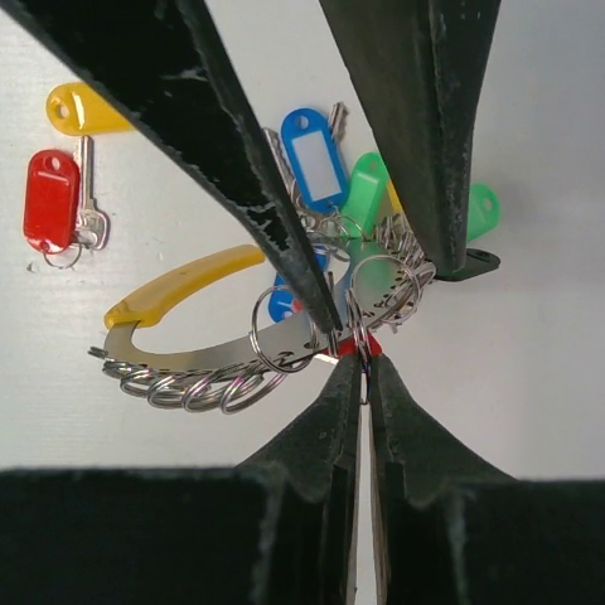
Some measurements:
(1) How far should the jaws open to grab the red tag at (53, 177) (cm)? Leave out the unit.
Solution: 2.4
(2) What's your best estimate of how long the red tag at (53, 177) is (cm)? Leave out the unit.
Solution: 4.8
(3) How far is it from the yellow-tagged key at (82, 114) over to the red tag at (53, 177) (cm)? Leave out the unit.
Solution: 3.3
